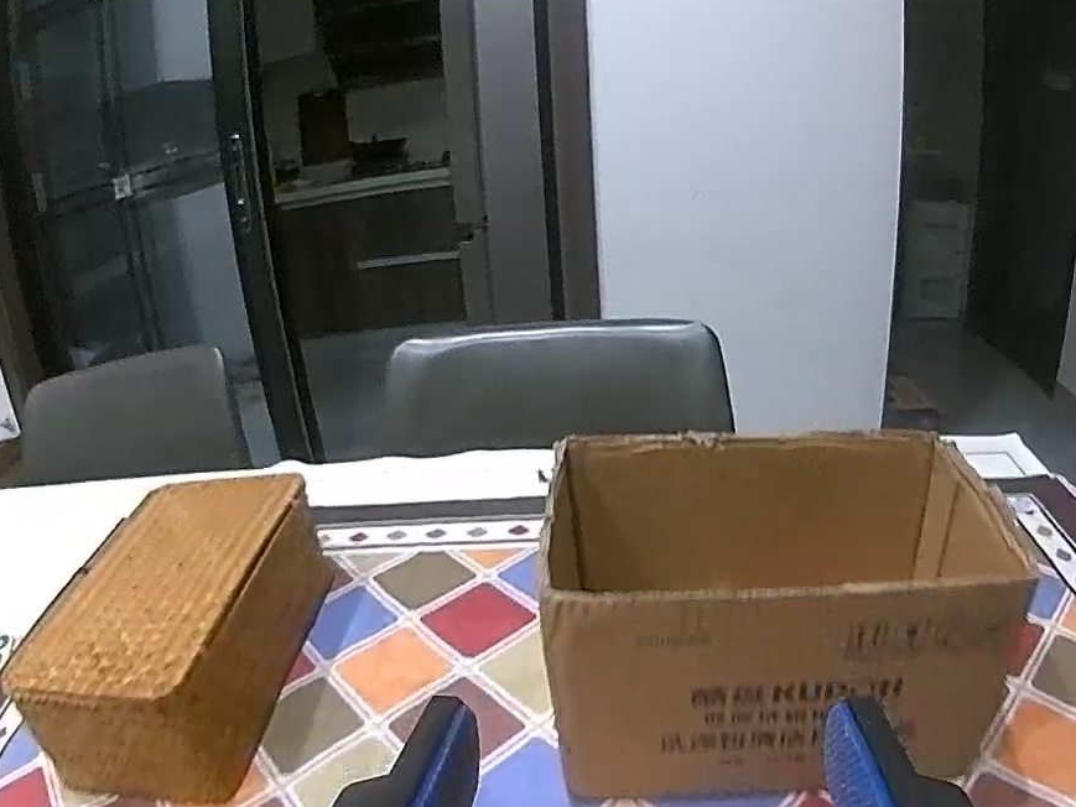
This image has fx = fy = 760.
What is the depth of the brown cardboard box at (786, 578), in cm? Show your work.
Physical size ~ 19.9 cm
Edges: (783, 439), (792, 788)
Size in pixels = sqrt((792 - 783)**2 + (788 - 439)**2) = 349 px
Depth = focal length * physical size / size in pixels = 760 * 19.9 / 349 = 43.3 cm
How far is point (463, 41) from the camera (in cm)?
136.4
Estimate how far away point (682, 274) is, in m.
1.42
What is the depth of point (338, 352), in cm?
321.0
